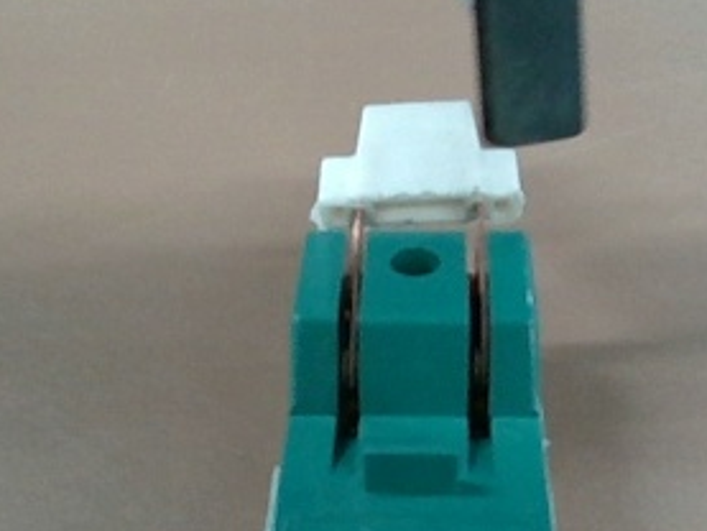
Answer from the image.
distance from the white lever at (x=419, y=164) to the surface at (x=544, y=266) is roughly 2.9 in
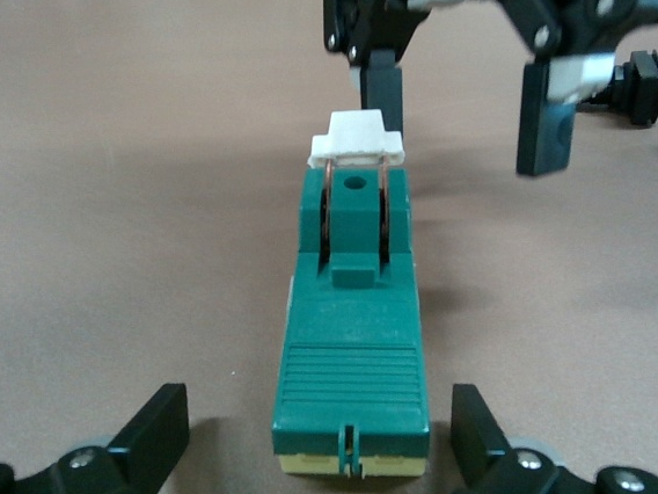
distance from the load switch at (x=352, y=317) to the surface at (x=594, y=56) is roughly 4.5 in
